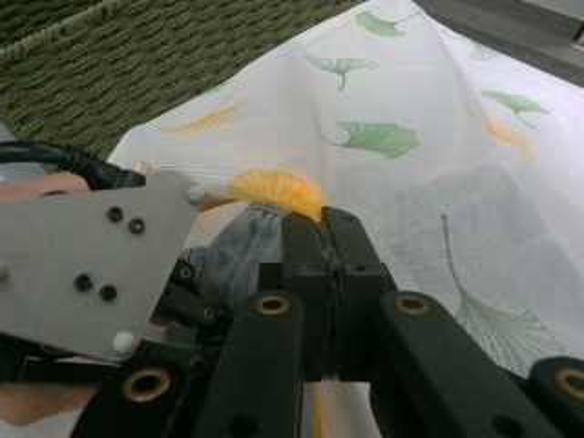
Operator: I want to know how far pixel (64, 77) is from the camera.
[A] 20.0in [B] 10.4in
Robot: B
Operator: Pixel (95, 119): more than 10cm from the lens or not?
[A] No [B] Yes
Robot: B
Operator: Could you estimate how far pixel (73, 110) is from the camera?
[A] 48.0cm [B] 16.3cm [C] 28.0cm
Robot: C
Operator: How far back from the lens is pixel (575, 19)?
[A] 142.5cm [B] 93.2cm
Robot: A
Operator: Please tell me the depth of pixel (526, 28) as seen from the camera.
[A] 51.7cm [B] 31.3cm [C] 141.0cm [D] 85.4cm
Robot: C
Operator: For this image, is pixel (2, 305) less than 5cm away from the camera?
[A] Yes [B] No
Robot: B
